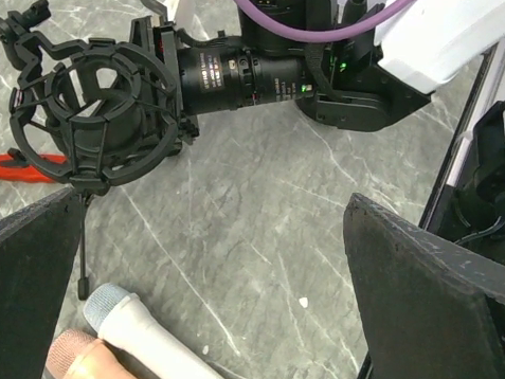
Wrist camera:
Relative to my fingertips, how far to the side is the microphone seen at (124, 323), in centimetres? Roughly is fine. 9 cm to the left.
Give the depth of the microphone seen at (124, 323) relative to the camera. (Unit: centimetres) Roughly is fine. 41 cm.
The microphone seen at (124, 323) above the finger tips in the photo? No.
